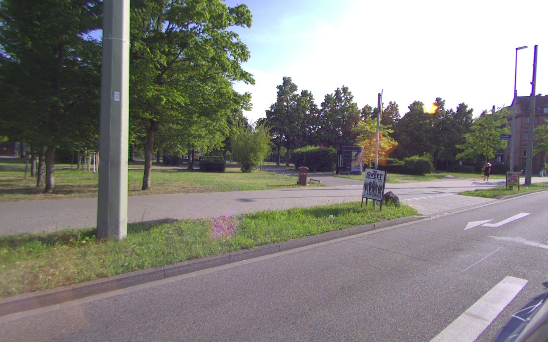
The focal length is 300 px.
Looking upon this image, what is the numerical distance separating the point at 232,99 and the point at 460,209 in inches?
360

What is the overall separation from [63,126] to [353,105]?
44458mm

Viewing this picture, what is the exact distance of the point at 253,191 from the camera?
11.7m

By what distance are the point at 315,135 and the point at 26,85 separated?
170ft

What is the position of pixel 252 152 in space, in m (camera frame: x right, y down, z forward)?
(-1.93, -1.61, 28.00)

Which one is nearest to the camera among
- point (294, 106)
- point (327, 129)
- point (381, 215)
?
point (381, 215)

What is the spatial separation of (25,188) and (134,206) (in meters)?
5.75

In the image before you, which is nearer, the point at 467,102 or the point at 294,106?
the point at 294,106

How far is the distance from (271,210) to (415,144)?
176ft

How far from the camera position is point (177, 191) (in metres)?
10.8

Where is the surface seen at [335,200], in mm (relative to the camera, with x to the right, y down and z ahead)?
(2106, 959, 10367)

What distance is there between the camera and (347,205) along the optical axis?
924 centimetres

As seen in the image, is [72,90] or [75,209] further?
[72,90]

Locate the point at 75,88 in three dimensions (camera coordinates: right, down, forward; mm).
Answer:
(-5300, -2125, 8149)

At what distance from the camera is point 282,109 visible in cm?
4960

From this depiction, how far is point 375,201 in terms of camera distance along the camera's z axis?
394 inches

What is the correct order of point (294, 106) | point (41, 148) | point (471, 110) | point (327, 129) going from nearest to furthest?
point (41, 148) → point (294, 106) → point (327, 129) → point (471, 110)

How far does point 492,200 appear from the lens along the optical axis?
13149mm

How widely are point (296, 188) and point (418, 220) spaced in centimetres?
580

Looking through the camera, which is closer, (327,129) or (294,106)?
(294,106)

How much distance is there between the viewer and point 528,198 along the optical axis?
14.3 metres

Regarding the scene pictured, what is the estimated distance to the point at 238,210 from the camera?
7774 millimetres

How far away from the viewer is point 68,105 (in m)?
9.25
